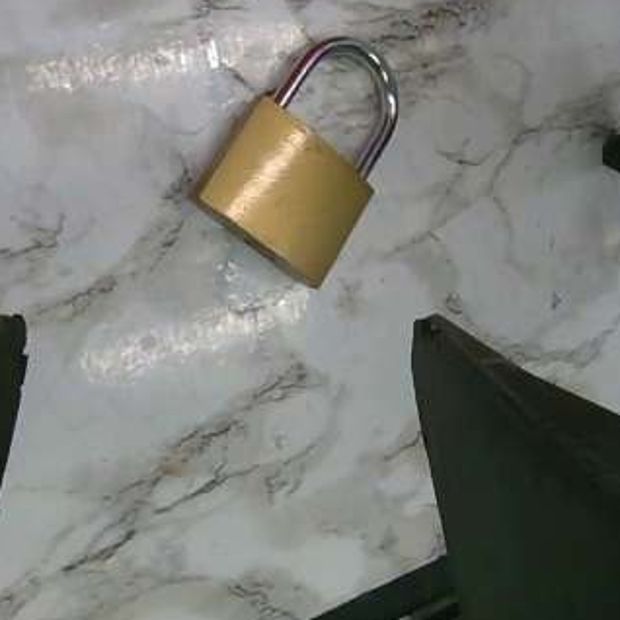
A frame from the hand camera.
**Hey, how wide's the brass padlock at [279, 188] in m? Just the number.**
0.060

